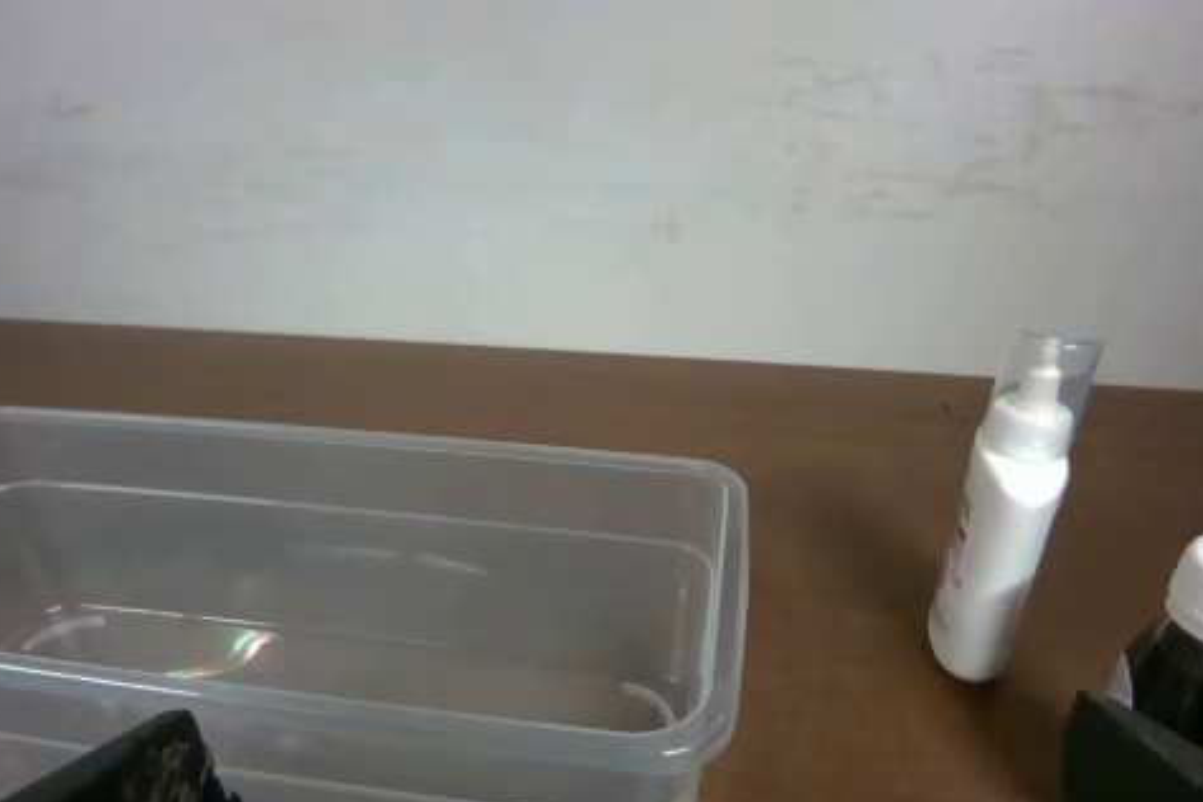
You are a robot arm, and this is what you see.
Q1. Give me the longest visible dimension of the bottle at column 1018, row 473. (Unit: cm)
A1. 13.8

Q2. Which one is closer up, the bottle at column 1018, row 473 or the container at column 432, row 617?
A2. bottle

